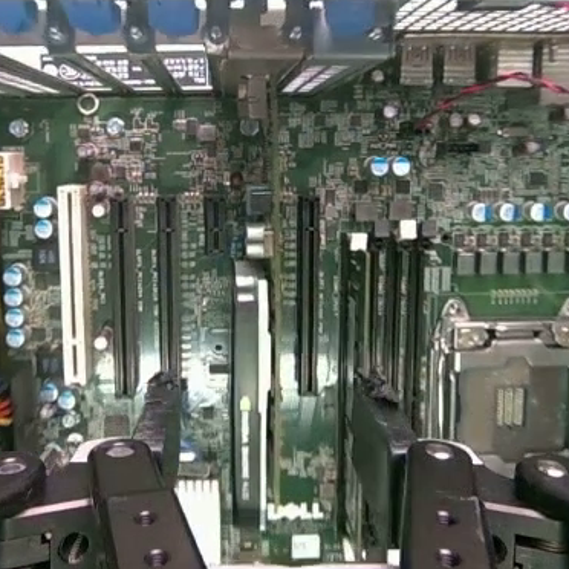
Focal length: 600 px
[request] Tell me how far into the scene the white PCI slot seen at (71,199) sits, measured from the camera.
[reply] Depth: 9.9 in.
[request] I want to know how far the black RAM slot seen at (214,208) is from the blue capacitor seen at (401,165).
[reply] 3.2 in
